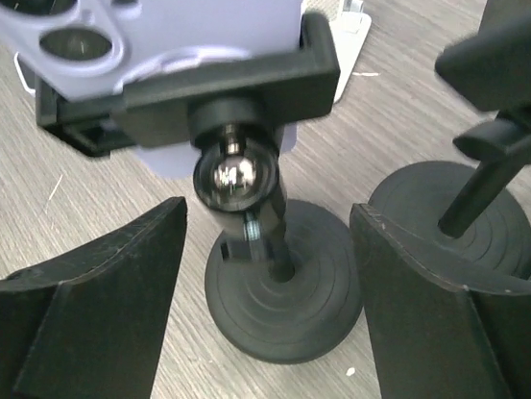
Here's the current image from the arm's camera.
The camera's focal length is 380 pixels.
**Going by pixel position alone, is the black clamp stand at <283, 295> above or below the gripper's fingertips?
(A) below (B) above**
A

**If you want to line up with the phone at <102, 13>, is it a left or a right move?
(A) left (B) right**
A

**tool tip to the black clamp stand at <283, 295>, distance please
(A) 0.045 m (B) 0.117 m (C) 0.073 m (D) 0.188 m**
B

